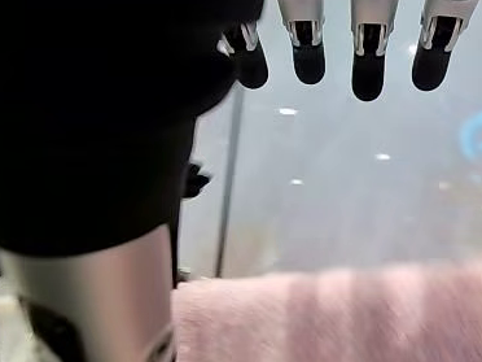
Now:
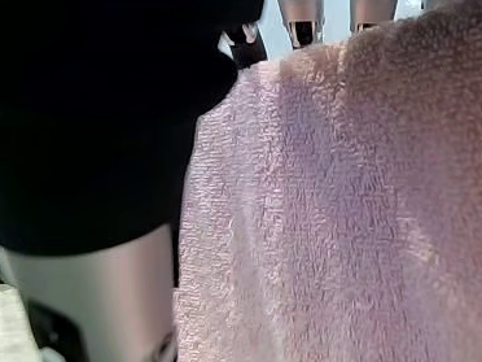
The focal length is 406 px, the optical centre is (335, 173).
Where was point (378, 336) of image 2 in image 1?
out of view
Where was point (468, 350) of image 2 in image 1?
out of view
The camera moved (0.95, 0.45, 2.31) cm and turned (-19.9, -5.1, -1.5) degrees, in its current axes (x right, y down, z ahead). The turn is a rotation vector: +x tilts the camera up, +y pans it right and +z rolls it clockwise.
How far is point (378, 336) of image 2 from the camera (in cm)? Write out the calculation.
Match in image 1: out of view, so can't triangulate
Depth by eye: about 14.5 cm
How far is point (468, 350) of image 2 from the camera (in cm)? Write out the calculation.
Match in image 1: out of view, so can't triangulate
Depth by eye: about 12.9 cm
